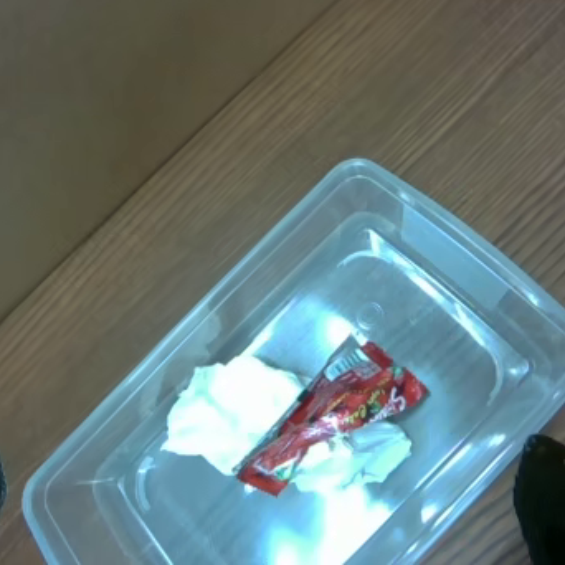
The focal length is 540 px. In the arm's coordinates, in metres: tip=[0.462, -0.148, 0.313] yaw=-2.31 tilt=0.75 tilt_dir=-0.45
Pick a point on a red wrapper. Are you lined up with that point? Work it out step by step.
Red wrapper: pixel (362, 390)
Where the gripper would land if lowered straight down: (366, 433)
Error right in the picture ≈ -0.002 m
Error up in the picture ≈ 0.028 m
Picture right, in the arm's axes = (cos(yaw), sin(yaw)) = (cos(-2.31), sin(-2.31)) = (-0.674, -0.739)
Picture up, in the arm's axes = (-sin(yaw), cos(yaw)) = (0.739, -0.674)
Move = error right × picture right + error up × picture up = -0.002 × (-0.674, -0.739) + 0.028 × (0.739, -0.674) = (0.022, -0.017) m
Target = tip + move = (0.462, -0.148) + (0.022, -0.017) = (0.484, -0.165) m
Length of the move = √(0.022² + (-0.017)²) = 0.028 m
Lined up (within 0.02 m)? 0.028 ≥ 0.02, so no
